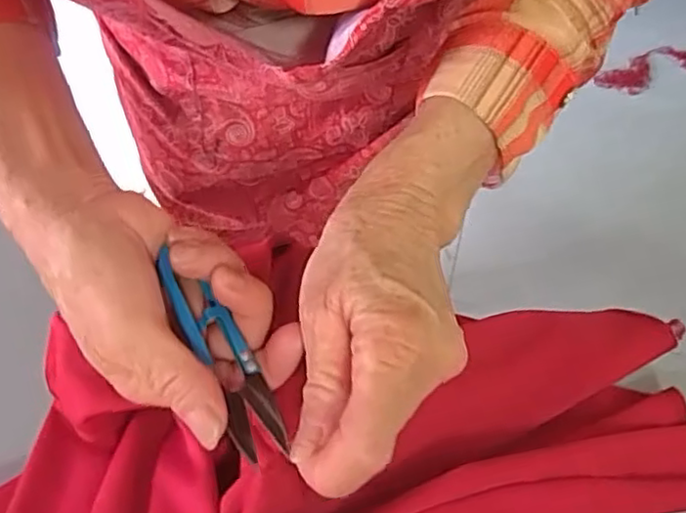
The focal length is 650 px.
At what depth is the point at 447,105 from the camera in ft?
0.880

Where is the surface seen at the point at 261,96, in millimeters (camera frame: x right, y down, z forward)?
(-59, -116, 468)

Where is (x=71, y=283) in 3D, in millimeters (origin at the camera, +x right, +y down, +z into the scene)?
(-100, 10, 238)

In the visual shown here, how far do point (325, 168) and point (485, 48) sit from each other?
31.3 centimetres

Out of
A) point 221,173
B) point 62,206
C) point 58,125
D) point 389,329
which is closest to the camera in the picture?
point 389,329

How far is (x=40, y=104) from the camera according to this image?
0.283 m

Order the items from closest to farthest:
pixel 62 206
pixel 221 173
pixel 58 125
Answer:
1. pixel 62 206
2. pixel 58 125
3. pixel 221 173

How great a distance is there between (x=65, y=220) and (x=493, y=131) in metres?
0.177

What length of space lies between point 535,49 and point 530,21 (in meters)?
0.013

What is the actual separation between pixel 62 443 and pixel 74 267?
11.0cm

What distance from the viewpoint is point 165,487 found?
10.42 inches

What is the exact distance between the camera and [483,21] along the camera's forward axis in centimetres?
28.6

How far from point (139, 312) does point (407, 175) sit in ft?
0.380

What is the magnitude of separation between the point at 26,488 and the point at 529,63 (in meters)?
0.286

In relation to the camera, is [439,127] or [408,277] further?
[439,127]

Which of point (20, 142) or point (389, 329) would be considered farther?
point (20, 142)

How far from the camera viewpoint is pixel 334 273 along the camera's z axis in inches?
9.36

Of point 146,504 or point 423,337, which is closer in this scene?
point 423,337

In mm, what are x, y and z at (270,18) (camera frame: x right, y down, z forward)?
(-43, -141, 382)

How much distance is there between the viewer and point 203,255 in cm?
26.0

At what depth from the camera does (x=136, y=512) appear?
0.260 metres

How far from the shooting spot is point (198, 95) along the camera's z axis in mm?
485

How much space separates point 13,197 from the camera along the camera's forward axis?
0.839ft
